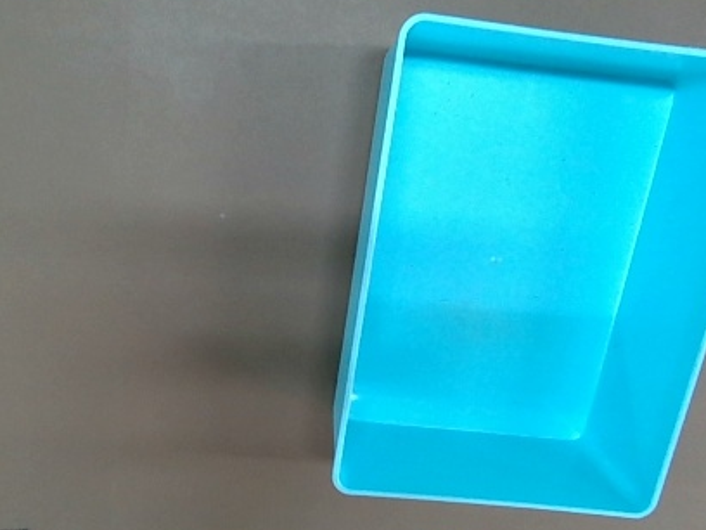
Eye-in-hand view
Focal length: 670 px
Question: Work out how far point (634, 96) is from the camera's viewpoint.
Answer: 53.1 cm

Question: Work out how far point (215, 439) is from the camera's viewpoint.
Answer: 55.6 cm

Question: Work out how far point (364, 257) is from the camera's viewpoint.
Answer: 44.6 cm

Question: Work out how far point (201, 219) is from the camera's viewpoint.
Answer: 51.3 cm

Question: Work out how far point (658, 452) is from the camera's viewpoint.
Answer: 49.8 cm

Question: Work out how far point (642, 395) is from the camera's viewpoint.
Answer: 52.6 cm

